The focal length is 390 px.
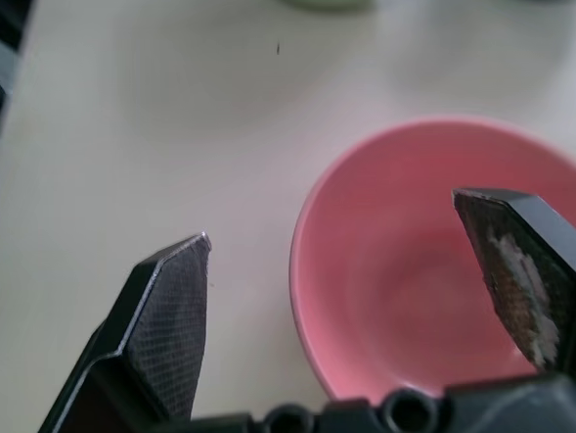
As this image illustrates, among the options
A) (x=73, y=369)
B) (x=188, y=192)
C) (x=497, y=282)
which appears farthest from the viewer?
(x=188, y=192)

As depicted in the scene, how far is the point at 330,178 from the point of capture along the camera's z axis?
142mm

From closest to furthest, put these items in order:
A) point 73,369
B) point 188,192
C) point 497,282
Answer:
point 73,369
point 497,282
point 188,192

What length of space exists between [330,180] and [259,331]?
7.6cm

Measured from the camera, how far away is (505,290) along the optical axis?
8.1cm

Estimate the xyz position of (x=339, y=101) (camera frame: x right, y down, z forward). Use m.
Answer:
(0.031, -0.068, 0.227)

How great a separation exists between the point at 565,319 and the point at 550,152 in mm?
106

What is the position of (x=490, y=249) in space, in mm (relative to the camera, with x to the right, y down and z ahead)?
(45, 7, 86)

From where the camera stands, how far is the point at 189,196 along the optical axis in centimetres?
19.9

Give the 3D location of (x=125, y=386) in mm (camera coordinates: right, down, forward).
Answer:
(-27, 28, 64)

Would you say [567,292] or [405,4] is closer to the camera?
[567,292]

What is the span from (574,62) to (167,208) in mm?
271

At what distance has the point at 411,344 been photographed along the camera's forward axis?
0.17 m

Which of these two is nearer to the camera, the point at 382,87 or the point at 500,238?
the point at 500,238

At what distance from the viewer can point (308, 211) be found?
5.37 inches

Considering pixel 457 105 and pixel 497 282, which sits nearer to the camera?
pixel 497 282

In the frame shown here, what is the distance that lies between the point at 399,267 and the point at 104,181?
0.15 m

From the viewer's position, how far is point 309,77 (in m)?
0.23

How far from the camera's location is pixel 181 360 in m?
0.08

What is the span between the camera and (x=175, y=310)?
0.08 m

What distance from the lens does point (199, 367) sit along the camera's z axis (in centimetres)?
8.6

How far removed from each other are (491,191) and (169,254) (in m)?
0.07

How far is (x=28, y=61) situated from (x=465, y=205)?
26.3 centimetres
